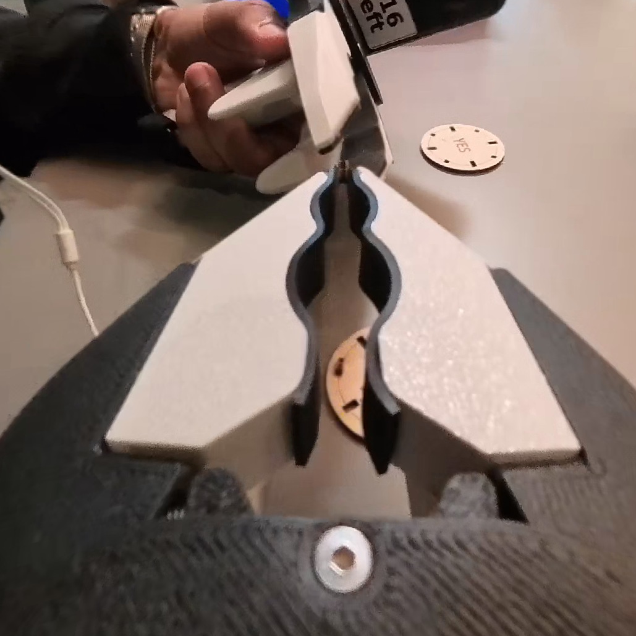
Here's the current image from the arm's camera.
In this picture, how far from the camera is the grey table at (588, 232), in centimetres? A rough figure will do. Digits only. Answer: 25
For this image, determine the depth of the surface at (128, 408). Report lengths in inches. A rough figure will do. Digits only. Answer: 3
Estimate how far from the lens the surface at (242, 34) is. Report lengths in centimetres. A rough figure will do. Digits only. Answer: 21
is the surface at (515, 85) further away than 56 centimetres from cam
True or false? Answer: false
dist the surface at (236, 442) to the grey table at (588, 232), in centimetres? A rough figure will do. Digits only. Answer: 24
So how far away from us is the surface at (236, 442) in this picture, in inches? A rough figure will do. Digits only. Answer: 3
